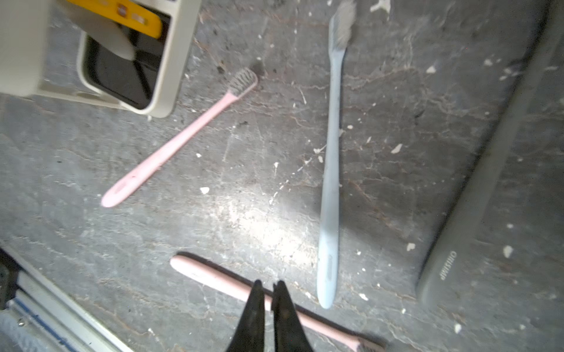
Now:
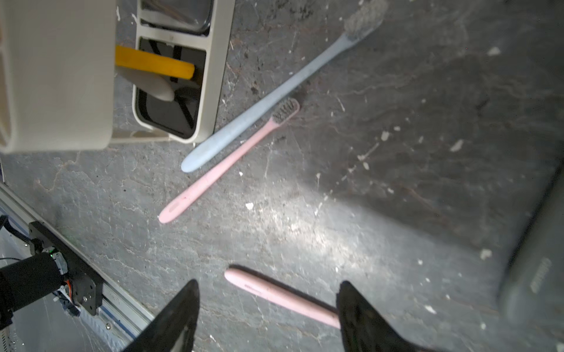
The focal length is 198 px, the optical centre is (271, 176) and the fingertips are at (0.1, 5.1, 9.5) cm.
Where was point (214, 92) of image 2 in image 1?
[177, 63]
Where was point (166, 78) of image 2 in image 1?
[125, 34]
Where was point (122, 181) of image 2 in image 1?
[58, 150]
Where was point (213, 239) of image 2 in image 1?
[162, 224]
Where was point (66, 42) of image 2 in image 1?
out of view
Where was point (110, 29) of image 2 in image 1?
out of view
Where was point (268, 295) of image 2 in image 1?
[215, 284]
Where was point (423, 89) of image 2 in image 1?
[374, 93]
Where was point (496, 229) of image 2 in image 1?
[420, 225]
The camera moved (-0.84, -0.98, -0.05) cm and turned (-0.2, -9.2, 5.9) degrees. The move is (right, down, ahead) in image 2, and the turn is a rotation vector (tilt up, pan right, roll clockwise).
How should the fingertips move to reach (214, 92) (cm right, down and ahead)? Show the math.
Match in image 1: (177, 63)
Lens distortion: small, but non-square pixels can throw off triangulation
Depth by eye ~ 15.9 cm
Right of the camera ~ -4.6 cm
Down from the camera ~ -6.3 cm
From the fingertips = (right, down, depth) - fingertips = (-4.6, -6.3, 15.9) - (0.1, 5.1, 9.5) = (-4.7, -11.4, 6.4) cm
Between the fingers? no
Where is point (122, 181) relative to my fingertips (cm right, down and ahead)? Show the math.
Match in image 1: (58, 150)
Lens distortion: small, but non-square pixels can throw off triangulation
Depth by eye ~ 23.8 cm
Right of the camera = (x - centre x) * depth / focal length = (122 - 271) * 23.8 / 198 = -17.9 cm
Down from the camera = (y - centre y) * depth / focal length = (181 - 176) * 23.8 / 198 = 0.6 cm
From the fingertips = (right, down, depth) - fingertips = (-17.9, 0.6, 23.8) - (0.1, 5.1, 9.5) = (-18.0, -4.5, 14.3) cm
Between the fingers? no
